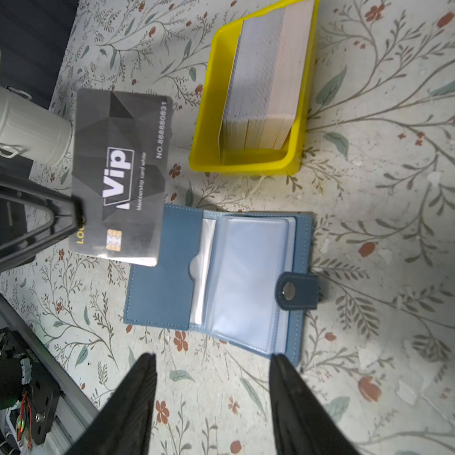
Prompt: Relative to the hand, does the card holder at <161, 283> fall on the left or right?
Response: Left!

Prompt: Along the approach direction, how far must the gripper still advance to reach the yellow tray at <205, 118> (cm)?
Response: Around 18.5 cm forward.

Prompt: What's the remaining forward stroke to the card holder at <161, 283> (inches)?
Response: About 4.7 in along the axis.

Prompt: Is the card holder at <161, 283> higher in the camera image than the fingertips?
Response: Yes.

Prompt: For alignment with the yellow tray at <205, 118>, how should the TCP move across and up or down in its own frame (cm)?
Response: Move 1.1 cm left and 6.4 cm up.

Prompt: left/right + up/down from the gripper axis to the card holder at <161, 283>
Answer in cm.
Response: It's 4.9 cm left and 5.8 cm down in the gripper's frame.

